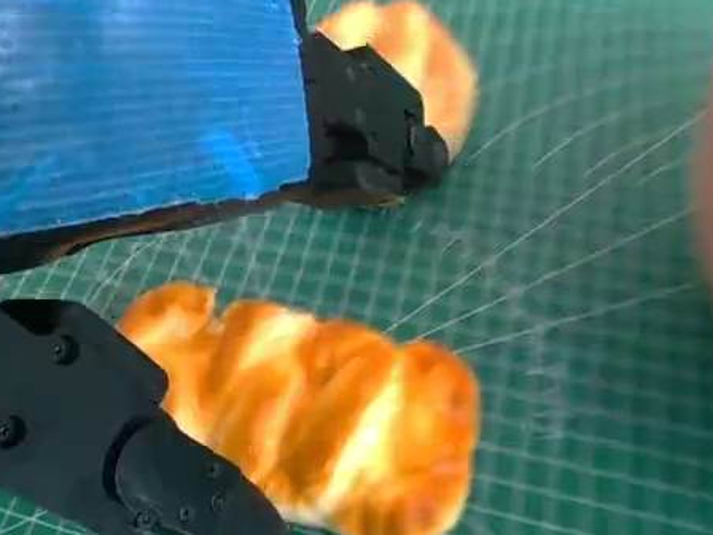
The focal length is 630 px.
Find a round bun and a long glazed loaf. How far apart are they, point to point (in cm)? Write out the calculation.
Round bun: at (419, 50), depth ~ 21.0 cm
Long glazed loaf: at (325, 421), depth ~ 16.1 cm
Difference across the image ~ 12.0 cm
Depth difference = 21.0 - 16.1 = 4.9 cm
Straight-line distance = sqrt(difference across the image**2 + depth difference**2) = sqrt(12.0**2 + 4.9**2) = 13.0 cm
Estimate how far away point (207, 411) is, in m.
0.167
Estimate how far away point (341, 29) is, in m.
0.224
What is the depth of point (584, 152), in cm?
25.1
